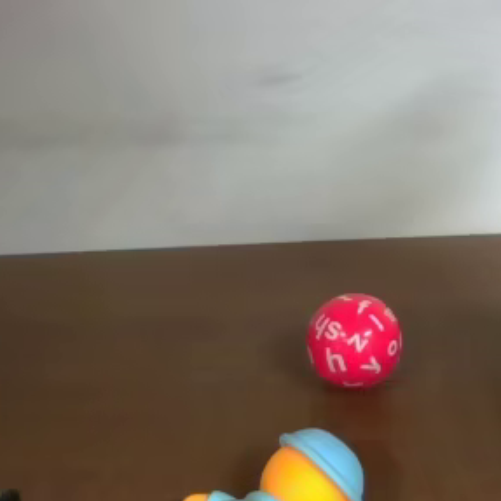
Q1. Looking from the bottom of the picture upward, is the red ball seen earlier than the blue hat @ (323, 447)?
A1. no

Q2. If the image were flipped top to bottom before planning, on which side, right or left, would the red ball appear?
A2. right

